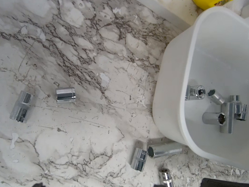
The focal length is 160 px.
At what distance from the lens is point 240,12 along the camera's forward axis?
31.6 cm

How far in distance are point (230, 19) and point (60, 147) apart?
250mm

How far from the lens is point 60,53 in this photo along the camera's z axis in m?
0.18

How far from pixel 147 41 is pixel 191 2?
0.09 meters

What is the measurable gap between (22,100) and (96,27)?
0.12 meters

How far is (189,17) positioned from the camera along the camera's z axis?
0.26m

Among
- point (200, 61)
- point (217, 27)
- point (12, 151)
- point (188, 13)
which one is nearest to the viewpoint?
point (12, 151)

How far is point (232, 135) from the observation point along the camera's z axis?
0.31m

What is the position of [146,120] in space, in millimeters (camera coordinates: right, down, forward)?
(29, 36, 231)

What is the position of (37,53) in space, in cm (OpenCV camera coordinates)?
(-9.9, -4.2, 16.9)

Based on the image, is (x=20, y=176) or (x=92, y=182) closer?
(x=20, y=176)

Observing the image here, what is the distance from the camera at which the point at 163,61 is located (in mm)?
230

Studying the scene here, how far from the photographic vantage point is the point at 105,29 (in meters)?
0.21

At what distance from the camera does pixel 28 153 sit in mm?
156

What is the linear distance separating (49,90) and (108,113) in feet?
0.26

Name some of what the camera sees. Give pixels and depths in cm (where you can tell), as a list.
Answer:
- box wall [171, 80]
- small socket [166, 180]: 23.1 cm

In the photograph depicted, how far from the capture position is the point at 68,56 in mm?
185
